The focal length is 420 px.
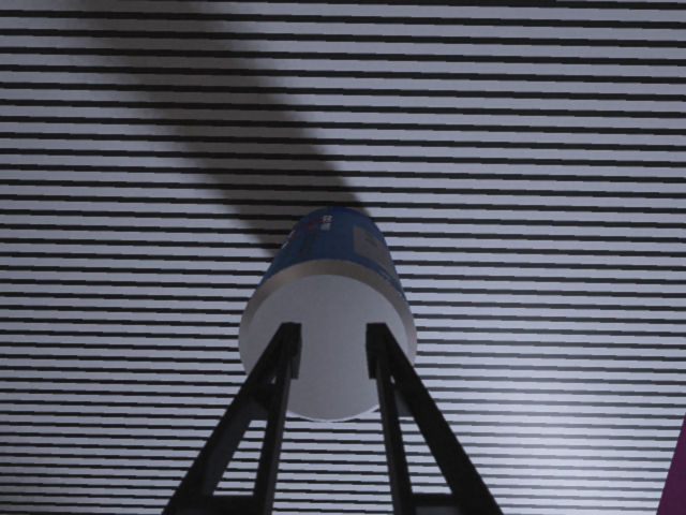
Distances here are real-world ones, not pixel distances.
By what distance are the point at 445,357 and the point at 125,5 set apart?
286 millimetres

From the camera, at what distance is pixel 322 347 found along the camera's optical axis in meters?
0.149

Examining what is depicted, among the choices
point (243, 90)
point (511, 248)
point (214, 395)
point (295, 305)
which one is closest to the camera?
point (295, 305)

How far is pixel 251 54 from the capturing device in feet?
0.766

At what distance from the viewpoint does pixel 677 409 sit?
0.295 meters

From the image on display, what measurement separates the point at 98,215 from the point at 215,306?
0.092m

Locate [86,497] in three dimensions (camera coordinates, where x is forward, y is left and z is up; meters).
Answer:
(0.323, 0.200, -0.186)

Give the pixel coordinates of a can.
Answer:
[330,310]

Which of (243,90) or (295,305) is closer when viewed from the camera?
(295,305)

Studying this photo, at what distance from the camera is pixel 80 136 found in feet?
0.811

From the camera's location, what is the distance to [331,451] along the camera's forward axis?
30.8 centimetres

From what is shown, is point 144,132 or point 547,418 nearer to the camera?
point 144,132

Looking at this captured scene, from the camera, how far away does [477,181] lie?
0.827ft

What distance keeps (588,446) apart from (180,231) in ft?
1.069

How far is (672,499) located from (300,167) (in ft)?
5.978

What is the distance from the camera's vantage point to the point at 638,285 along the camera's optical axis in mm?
269

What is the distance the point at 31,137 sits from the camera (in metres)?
0.248

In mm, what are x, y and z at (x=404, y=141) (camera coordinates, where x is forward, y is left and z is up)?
(246, -36, 69)
